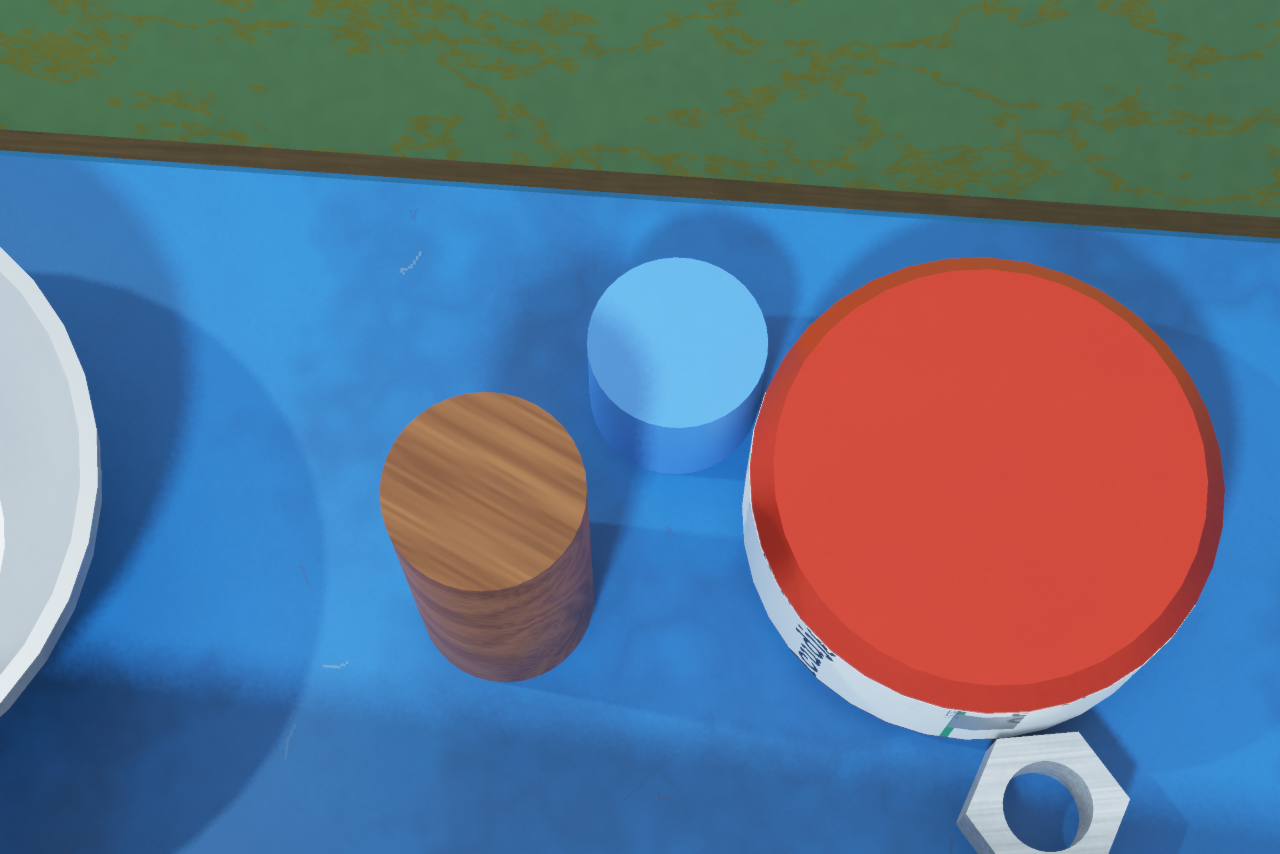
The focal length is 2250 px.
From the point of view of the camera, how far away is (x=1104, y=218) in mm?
1275

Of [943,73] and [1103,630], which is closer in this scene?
[1103,630]

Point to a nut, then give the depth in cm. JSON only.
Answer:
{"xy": [1055, 763], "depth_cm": 40.5}

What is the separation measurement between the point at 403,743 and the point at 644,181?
34.90 inches

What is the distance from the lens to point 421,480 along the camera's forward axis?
358 mm

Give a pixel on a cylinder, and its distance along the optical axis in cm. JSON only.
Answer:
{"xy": [492, 533], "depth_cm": 35.5}

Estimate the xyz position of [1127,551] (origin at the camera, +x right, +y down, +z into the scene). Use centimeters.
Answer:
(8.5, 2.2, 39.4)

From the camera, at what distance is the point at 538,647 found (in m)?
0.400

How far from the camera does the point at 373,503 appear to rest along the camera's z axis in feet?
1.419

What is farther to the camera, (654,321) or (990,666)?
(654,321)

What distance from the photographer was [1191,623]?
426 millimetres

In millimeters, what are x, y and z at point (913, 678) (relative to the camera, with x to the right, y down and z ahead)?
(47, 43, 388)

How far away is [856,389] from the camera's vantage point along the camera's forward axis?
40.3 centimetres

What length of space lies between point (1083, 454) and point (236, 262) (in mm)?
170

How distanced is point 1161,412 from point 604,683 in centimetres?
11.4

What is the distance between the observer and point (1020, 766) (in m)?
0.404

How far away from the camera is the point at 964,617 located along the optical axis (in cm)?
39.0

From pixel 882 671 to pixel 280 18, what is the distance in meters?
0.816

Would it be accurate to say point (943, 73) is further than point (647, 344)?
Yes
